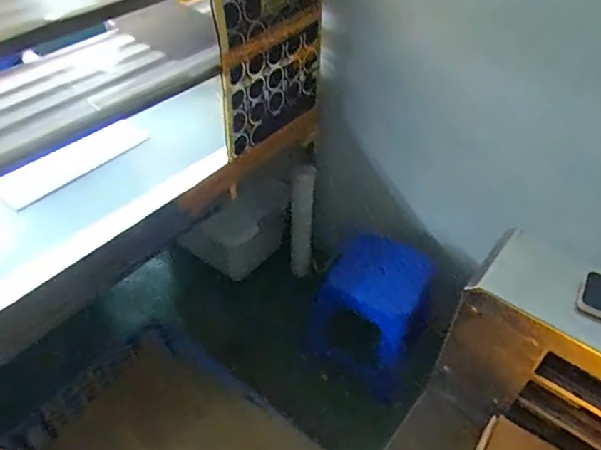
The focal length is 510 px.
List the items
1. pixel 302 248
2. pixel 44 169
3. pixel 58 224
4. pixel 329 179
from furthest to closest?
pixel 302 248 → pixel 329 179 → pixel 58 224 → pixel 44 169

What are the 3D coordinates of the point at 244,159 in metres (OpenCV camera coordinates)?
(-0.162, -0.189, 1.464)

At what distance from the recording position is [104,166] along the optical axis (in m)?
1.42

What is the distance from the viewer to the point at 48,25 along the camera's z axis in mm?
870

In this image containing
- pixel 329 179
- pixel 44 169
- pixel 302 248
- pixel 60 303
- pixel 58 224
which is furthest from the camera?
pixel 302 248

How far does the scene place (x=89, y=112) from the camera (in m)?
1.05

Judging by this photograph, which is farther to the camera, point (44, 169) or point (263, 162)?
point (263, 162)

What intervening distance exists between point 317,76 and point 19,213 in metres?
0.92

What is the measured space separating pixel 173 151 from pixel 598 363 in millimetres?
1341

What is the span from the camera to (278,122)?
1515 millimetres

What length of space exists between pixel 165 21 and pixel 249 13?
24.6 centimetres

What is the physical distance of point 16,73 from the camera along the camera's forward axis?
1.11 metres

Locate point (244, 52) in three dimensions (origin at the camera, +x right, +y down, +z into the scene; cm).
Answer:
(-13.7, -42.7, 126.1)

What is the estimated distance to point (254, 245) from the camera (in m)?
1.97

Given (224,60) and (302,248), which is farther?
(302,248)

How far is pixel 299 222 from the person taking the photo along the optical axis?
1955 millimetres

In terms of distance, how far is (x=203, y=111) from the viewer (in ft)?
5.05

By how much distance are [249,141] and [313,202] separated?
1.612ft

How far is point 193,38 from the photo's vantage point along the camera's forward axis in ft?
4.49

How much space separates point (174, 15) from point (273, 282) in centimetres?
110.9

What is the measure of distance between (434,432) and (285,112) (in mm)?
1001

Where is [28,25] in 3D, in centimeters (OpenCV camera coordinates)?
(-46.0, -33.7, 86.3)
